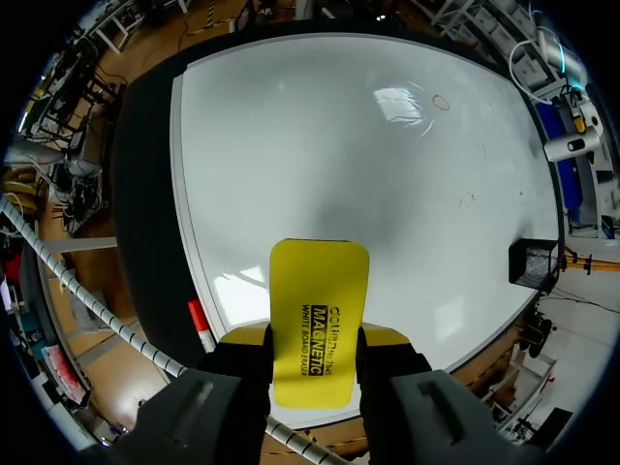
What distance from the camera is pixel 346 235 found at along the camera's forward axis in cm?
21.0

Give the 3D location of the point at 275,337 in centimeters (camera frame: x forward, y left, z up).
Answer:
(8.9, 1.9, -4.9)

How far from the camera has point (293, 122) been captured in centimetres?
20.2

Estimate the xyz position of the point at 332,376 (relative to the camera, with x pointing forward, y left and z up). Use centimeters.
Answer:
(9.0, -0.9, -7.4)

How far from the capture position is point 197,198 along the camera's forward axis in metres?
0.194

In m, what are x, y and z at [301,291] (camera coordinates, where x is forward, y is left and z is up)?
(0.091, 0.006, -0.025)

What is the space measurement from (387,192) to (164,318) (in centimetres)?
31.6

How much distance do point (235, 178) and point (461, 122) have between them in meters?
0.340

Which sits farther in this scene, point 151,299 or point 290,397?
point 151,299

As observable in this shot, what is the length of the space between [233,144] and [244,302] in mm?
173

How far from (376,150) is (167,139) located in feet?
0.859

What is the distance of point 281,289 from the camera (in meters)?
0.090

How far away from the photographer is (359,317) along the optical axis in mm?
93

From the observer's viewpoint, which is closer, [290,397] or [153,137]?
[290,397]

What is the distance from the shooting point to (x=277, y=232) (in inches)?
8.01

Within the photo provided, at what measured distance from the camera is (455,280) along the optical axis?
22.5 cm

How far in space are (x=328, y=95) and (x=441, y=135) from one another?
0.163 metres

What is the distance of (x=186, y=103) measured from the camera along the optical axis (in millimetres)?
188

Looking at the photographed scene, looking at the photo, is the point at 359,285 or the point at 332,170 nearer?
the point at 359,285

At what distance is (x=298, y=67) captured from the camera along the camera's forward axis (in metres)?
0.200

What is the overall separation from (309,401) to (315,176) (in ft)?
0.641
